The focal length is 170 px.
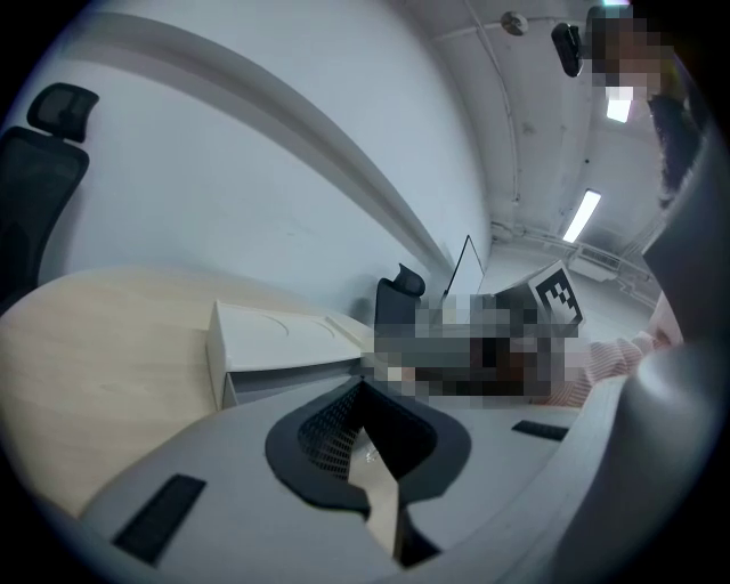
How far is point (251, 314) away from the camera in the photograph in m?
0.255

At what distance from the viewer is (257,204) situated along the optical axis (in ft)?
1.966

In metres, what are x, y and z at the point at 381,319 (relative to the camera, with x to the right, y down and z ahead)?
(0.111, 0.188, 1.023)

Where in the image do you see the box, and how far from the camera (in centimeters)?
(275, 338), 23.0 centimeters

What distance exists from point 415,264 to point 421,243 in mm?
200

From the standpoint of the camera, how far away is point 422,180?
102.4cm

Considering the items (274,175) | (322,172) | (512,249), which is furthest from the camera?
(512,249)

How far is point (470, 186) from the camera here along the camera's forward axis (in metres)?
1.658

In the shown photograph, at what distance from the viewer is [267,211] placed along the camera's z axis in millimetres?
639

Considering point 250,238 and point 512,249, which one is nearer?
point 250,238

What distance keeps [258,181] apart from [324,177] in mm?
316

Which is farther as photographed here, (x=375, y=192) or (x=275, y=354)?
(x=375, y=192)

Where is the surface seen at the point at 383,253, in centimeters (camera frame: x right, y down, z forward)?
(15.0, -25.5, 122.9)

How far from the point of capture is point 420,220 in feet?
3.723

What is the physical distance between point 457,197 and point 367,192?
1.129 m

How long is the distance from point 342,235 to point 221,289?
661 mm

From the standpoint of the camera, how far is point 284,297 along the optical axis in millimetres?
707

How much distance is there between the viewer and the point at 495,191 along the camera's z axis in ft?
7.117
